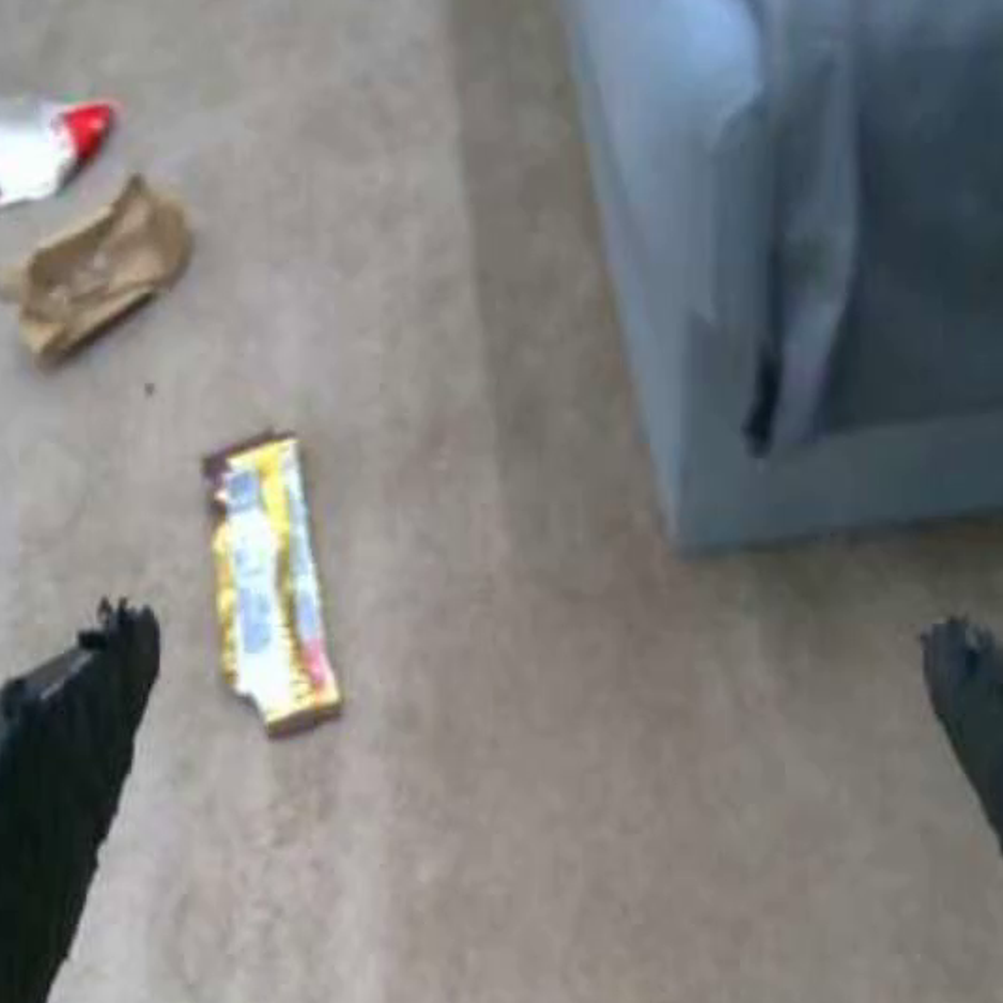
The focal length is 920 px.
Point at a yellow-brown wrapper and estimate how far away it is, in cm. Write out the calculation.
Pixel: (271, 585)
Opposite edges: (240, 444), (290, 729)
Size in pixels = sqrt((290 - 240)^2 + (729 - 444)^2) = 289 px
Real size ≈ 20.9 cm
Distance from the camera = focal length * real size / size in pixels = 920 * 20.9 / 289 = 66.5 cm
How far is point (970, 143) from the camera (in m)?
0.392
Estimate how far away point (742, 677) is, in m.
0.598
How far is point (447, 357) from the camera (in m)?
0.779
